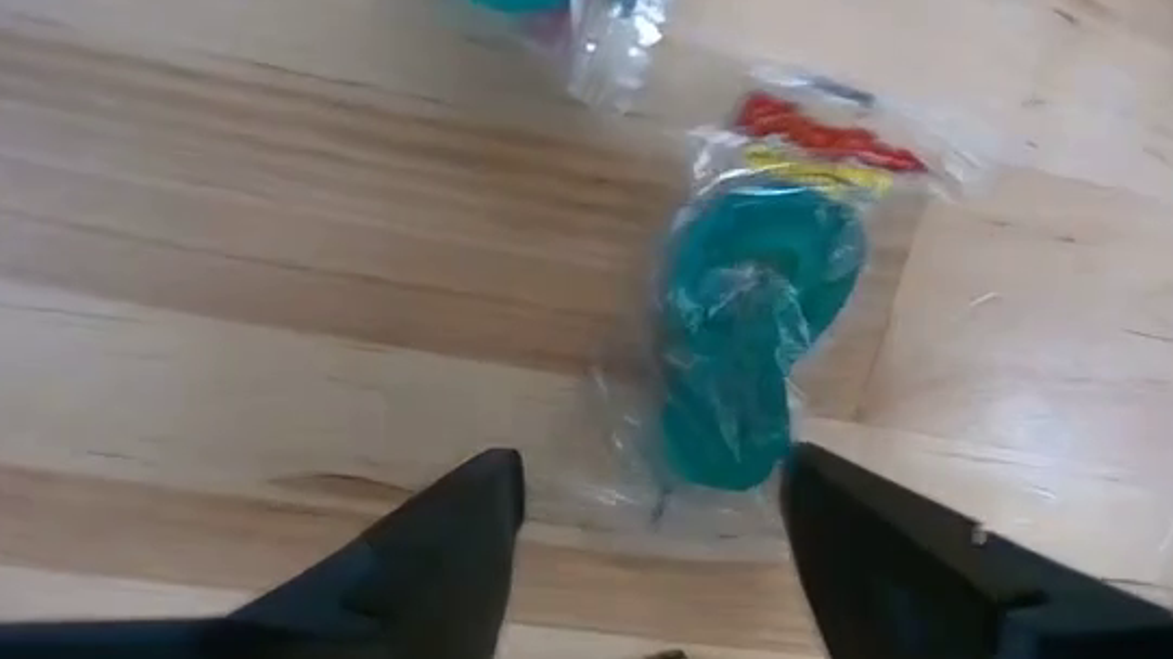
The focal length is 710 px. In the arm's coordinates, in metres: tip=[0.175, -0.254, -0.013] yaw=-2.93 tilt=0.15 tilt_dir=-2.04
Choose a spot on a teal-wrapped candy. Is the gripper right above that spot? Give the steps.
Teal-wrapped candy: at (740, 341)
Going straight down, the gripper lands at: (664, 473)
Offset right in the picture ≈ 0.010 m
Offset up in the picture ≈ 0.021 m
Picture right, in the arm's axes = (cos(yaw), sin(yaw)) = (cos(-2.93), sin(-2.93)) = (-0.978, -0.210)
Picture up, in the arm's axes = (-sin(yaw), cos(yaw)) = (0.210, -0.978)
Move = offset right × picture right + offset up × picture up = 0.010 × (-0.978, -0.210) + 0.021 × (0.210, -0.978) = (-0.005, -0.023) m
New position = tip + move = (0.175, -0.254) + (-0.005, -0.023) = (0.170, -0.277) m
Distance to move = √((-0.005)² + (-0.023)²) = 0.024 m
Lined up (within 0.02 m)? 0.024 ≥ 0.02, so no
